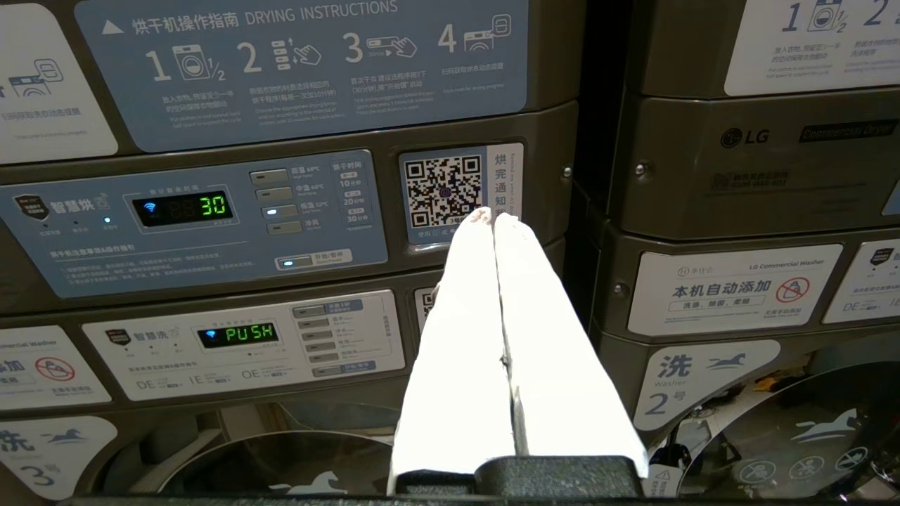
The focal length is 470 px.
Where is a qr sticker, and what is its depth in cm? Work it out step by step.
Position in the image: (445, 194)
Edge pixels: (407, 194), (482, 188)
Apparent size = √((482 - 407)² + (194 - 188)²) = 75 px
Physical size ≈ 6.2 cm
Depth = focal length · physical size / apparent size = 470 · 6.2 / 75 = 38.9 cm
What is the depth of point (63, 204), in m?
0.354
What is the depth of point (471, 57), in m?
0.328
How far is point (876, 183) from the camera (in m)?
0.404
